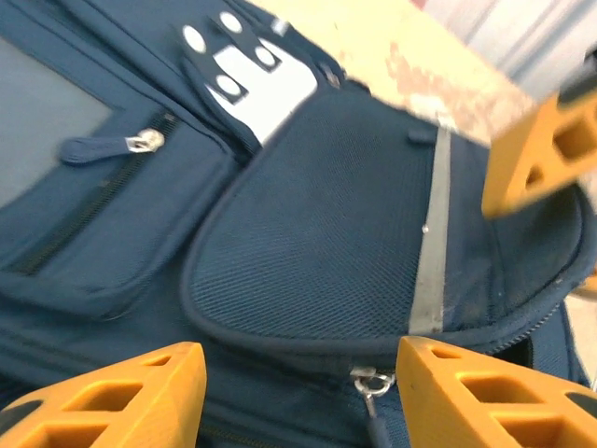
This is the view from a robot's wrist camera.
how far do I still have to push forward to be even with the zip seen at (164, 121)
Give it in inches. A rough figure will do. Write numbers in words. Answer: Five inches.
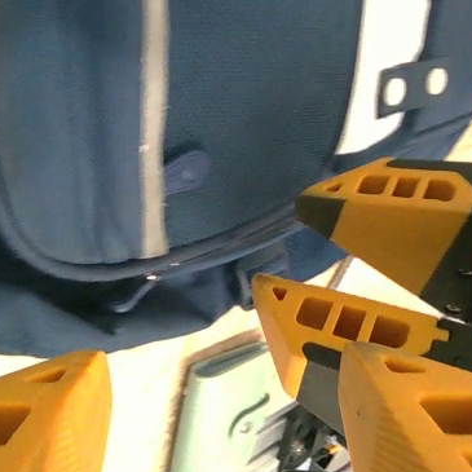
how far do I still have to push forward to be even with the backpack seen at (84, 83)
Give it in inches. A rough figure will do. Write numbers in words. Answer: Three inches.
